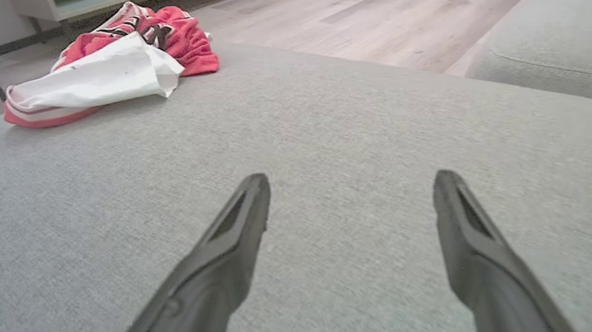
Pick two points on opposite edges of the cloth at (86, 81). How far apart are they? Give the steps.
Real span ≈ 20.4 cm
Edge pixels: (11, 123), (197, 22)
Span in pixels = √((197 − 11)² + (123 − 22)²) = 212 px
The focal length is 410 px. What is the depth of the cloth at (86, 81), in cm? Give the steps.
Distance from the camera = focal length × real span ÷ span in pixels = 410 × 20.4 ÷ 212 = 39.5 cm
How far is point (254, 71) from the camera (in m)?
0.44
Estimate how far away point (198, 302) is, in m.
0.07
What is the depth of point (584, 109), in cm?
33.1
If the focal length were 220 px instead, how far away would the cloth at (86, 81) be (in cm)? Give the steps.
Distance from the camera = focal length × real span ÷ span in pixels = 220 × 20.4 ÷ 212 = 21.2 cm
